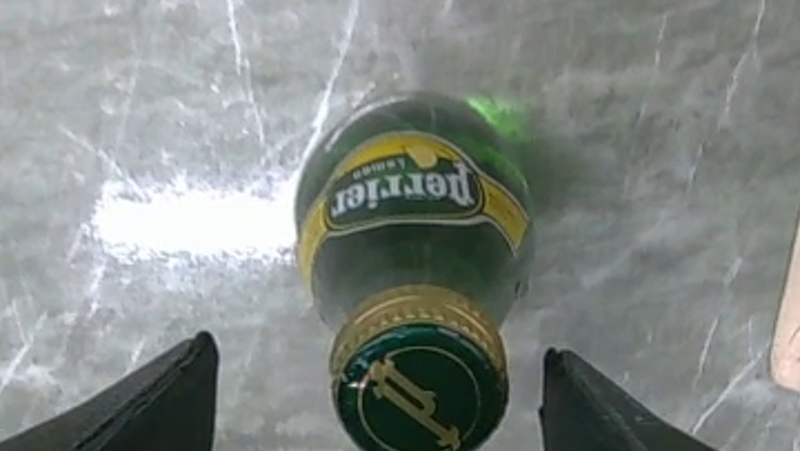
### How far away from the fingertips is the cap, in cm? Number only.
2.0

### Estimate how far from the lens the green bottle is. (Unit: cm) Number only.
18.6

### In which direction and by how much should the end effector translate sideways to align with the green bottle, in cm?
0.5 right

